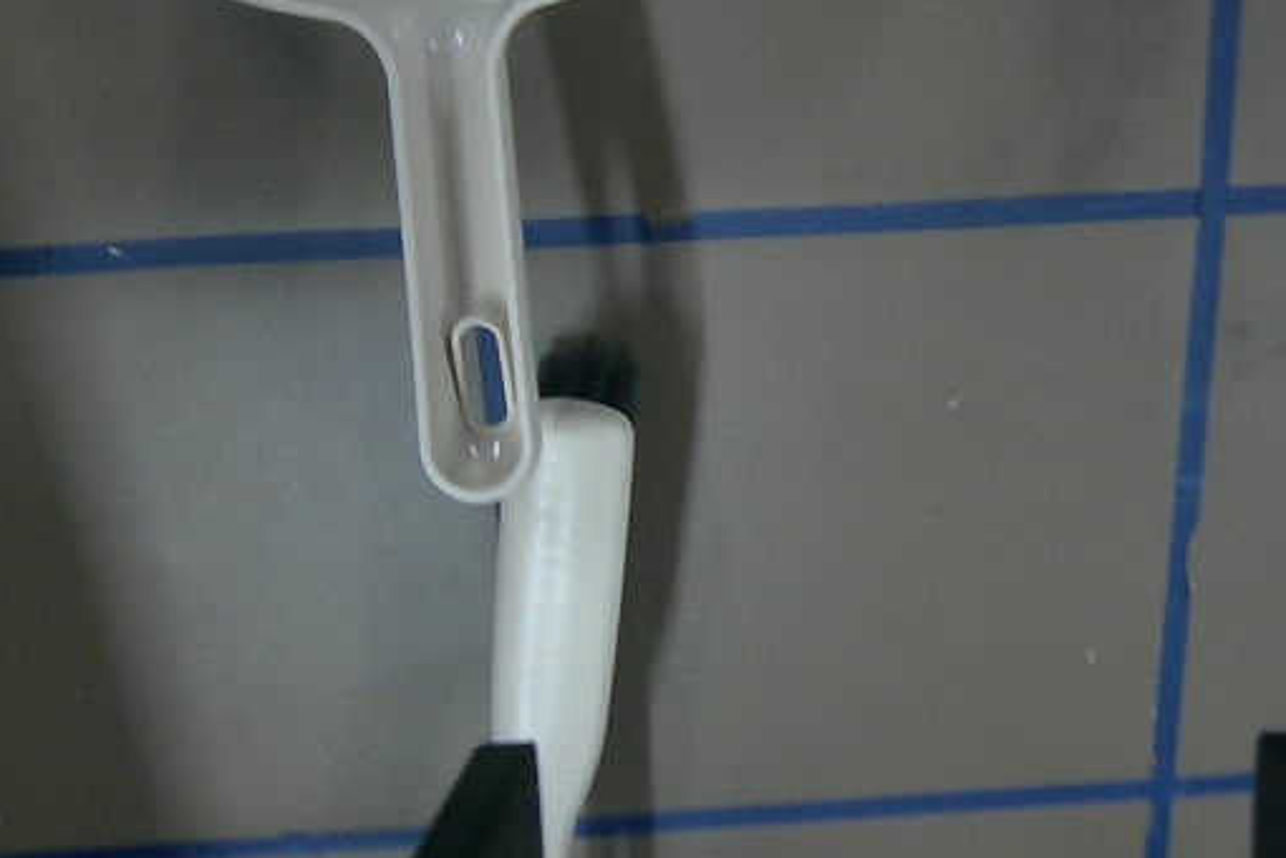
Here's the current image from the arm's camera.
1. Within the frame, could more equal-width items be lined up side by side to the left of the handle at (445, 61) than to its right?
no
2. If a marble started at the handle and rolled straight toward the left edge of the photo, would it cross the photo's centre line?
no
